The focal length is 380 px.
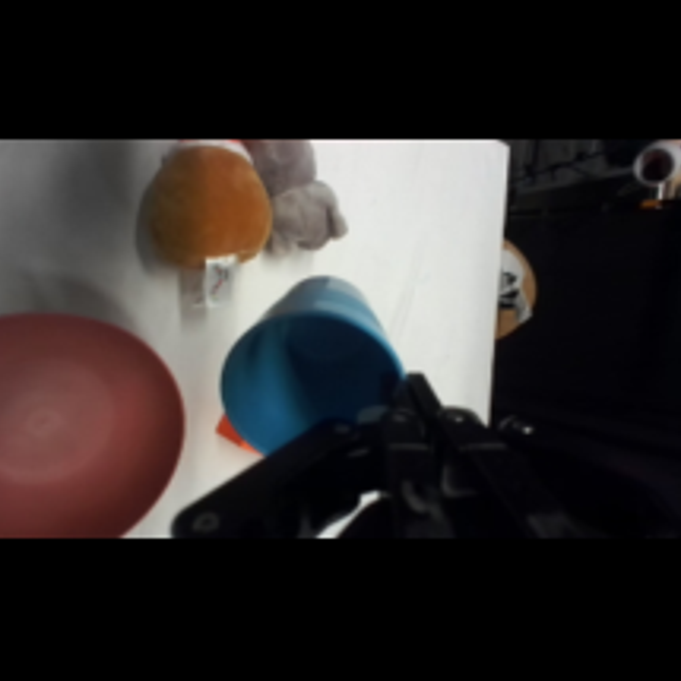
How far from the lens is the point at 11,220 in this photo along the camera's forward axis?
10.68 inches

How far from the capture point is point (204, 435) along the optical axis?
372 mm

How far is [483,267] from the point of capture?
2.237ft

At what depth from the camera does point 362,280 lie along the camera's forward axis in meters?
0.492

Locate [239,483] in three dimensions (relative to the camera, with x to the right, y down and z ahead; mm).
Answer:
(-24, 33, 89)

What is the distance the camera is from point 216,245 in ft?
0.960

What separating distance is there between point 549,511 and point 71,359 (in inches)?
13.02

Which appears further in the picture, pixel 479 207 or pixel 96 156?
pixel 479 207

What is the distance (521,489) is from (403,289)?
482mm

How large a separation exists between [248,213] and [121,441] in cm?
21.3

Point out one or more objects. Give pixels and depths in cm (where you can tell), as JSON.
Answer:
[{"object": "pink bowl", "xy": [71, 426], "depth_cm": 30.0}, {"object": "blue cup", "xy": [305, 365]}, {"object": "white table", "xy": [413, 223], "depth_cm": 54.9}]

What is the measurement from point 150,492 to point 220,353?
0.448ft

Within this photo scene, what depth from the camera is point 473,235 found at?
0.655 metres

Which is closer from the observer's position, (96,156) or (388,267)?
(96,156)

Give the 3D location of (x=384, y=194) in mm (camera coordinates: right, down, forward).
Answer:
(59, -193, 509)

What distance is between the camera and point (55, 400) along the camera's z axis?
292 millimetres

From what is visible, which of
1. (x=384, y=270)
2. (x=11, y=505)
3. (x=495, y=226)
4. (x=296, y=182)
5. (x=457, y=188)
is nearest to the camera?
(x=11, y=505)

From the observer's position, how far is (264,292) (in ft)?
1.325
